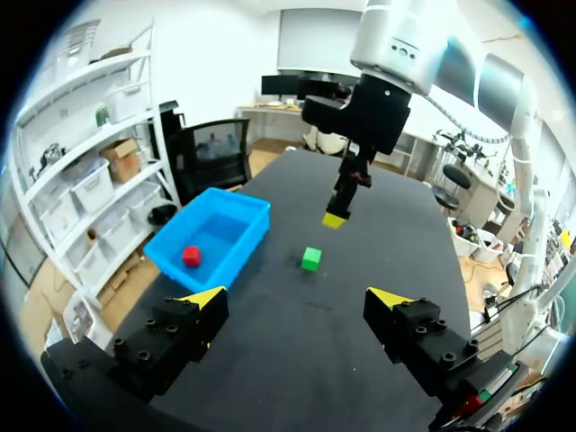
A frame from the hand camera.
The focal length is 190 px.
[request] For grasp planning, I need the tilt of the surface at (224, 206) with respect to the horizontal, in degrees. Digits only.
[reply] 90
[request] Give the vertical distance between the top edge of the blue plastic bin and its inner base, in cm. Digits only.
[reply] 6.8
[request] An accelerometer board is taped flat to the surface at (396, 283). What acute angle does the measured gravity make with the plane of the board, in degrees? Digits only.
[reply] 90
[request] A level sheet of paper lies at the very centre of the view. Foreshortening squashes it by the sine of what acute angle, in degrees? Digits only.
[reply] 39
